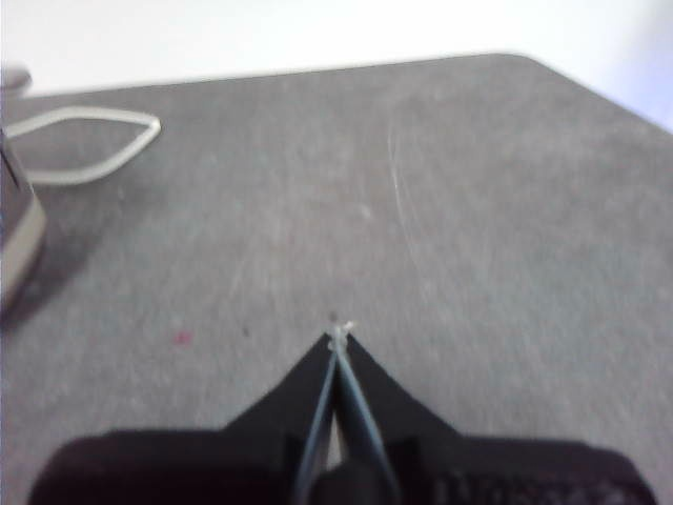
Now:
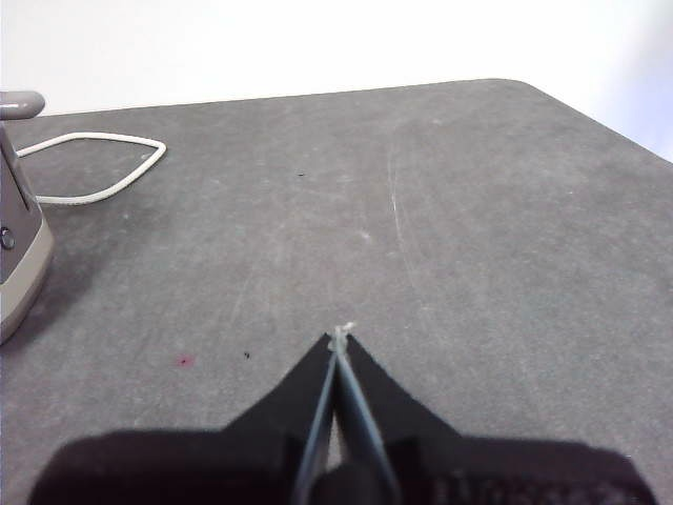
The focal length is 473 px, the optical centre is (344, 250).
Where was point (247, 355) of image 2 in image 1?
[246, 332]
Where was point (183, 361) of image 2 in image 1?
[181, 338]
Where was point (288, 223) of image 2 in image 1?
[286, 200]
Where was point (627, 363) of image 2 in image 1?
[633, 336]
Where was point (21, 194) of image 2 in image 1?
[12, 175]
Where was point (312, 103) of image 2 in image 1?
[310, 79]
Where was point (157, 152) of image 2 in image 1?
[151, 130]
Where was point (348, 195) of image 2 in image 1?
[348, 171]
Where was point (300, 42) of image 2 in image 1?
[297, 16]
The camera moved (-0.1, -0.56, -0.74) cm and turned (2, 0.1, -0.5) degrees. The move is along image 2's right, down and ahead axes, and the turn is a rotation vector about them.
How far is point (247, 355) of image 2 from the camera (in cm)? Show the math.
Match in image 1: (246, 332)
Lens distortion: small
Corrected for the turn = (246, 332) rotated by (-2, -0.1, 0.5) degrees = (244, 348)
Disparity in y = 348 - 355 = -7 px, too small to triangulate
Depth by eye ≈ 28.4 cm
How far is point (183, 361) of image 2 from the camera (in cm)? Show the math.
Match in image 1: (181, 338)
Lens distortion: small
Corrected for the turn = (181, 338) rotated by (-2, -0.1, 0.5) degrees = (178, 354)
Disparity in y = 354 - 361 = -7 px, too small to triangulate
Depth by eye ≈ 28.1 cm
